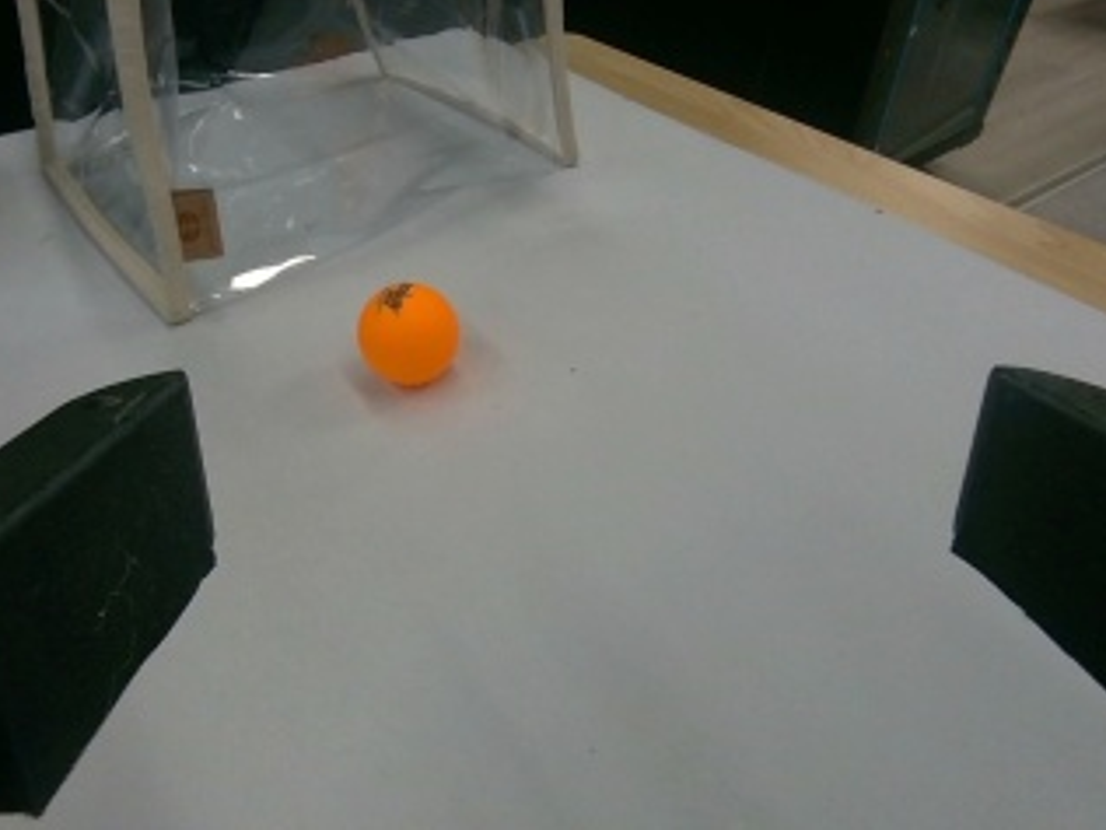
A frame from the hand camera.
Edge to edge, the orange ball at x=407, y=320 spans 3.7 centimeters.
